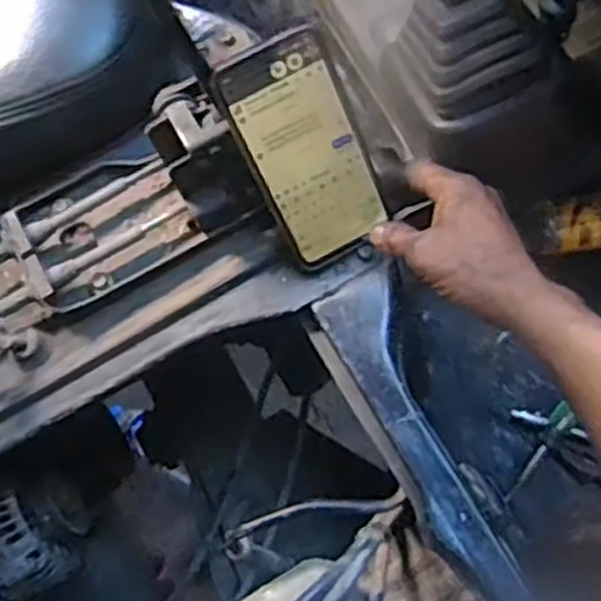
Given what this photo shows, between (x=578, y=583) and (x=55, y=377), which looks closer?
(x=55, y=377)

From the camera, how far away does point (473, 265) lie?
53.1 centimetres

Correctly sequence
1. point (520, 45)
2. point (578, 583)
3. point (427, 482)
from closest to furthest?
point (427, 482)
point (520, 45)
point (578, 583)

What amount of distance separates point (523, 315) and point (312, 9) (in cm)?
58.8

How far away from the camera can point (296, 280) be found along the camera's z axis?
0.628m

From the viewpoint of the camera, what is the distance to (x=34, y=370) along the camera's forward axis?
2.072 ft

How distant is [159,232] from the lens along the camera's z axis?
2.095 feet

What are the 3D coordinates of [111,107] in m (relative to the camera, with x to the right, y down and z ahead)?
(-0.158, -0.164, 0.725)

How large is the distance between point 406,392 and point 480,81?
0.844 ft

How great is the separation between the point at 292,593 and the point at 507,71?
441 millimetres

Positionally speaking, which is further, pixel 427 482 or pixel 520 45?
pixel 520 45

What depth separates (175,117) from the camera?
57.1 centimetres

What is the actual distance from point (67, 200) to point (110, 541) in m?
0.427

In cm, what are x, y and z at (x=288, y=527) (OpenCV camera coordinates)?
(-1.0, 20.3, 76.7)

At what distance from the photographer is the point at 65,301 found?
636 millimetres

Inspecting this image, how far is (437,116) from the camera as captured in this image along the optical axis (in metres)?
0.681

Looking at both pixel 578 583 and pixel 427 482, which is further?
pixel 578 583

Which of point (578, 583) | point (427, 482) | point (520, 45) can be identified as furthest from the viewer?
point (578, 583)

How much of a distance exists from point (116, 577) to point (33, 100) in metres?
0.517

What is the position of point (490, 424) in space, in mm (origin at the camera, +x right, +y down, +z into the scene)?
(176, 114, 782)

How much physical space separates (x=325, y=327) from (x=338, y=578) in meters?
0.190

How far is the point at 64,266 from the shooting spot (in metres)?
0.617

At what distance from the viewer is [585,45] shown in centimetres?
91.1
